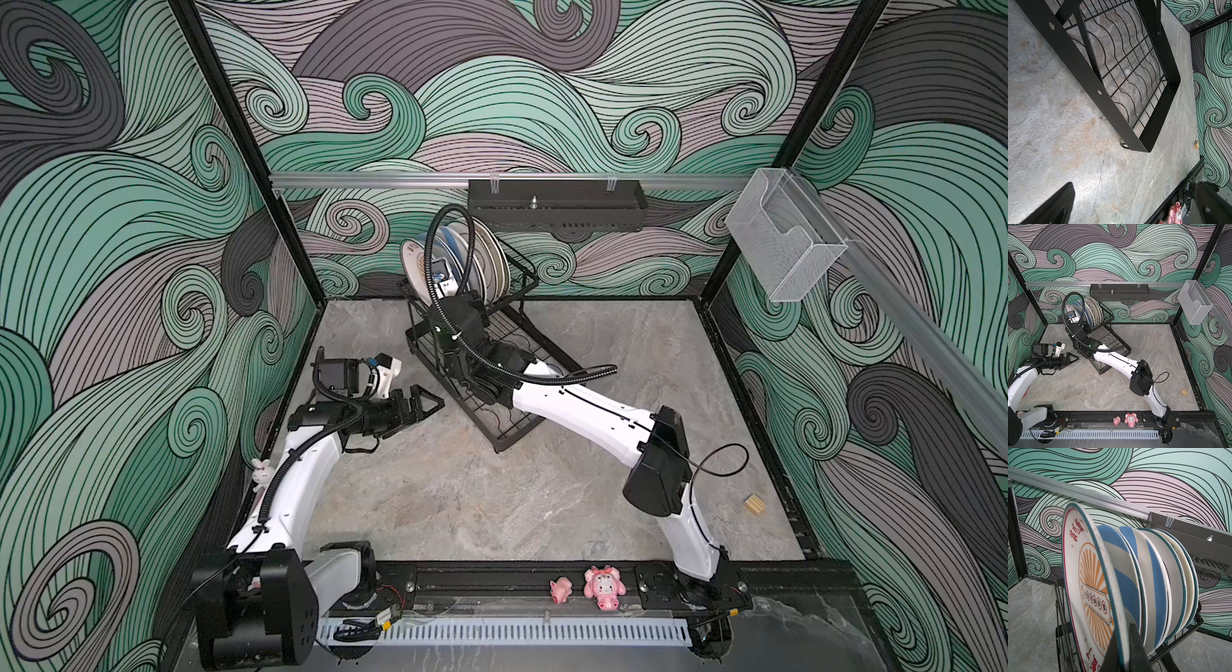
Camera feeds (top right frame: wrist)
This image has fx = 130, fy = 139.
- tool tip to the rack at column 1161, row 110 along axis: 10.2 inches
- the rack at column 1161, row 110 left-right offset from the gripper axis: right 3.0 inches
